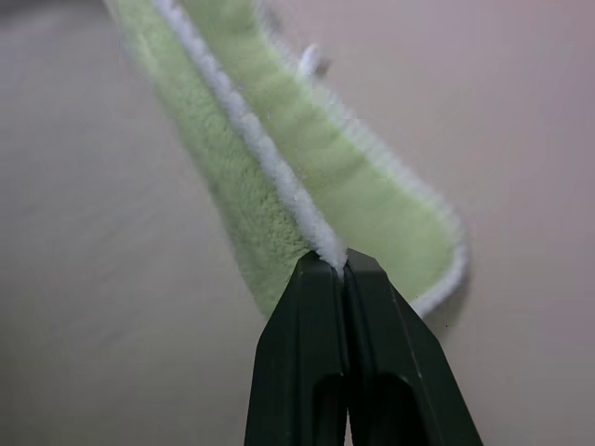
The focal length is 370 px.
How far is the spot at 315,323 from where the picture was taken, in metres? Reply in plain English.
From where the picture was taken, the spot at 315,323 is about 0.065 m away.
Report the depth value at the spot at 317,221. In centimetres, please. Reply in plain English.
The spot at 317,221 has a depth from the camera of 9.8 cm.
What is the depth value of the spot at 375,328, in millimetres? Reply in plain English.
In camera coordinates, the spot at 375,328 has a depth of 64 mm.
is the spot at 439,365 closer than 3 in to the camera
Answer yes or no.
Yes.
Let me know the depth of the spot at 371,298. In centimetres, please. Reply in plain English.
The z-distance from the camera to the spot at 371,298 is 7.0 cm.
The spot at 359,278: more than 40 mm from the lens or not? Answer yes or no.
Yes.
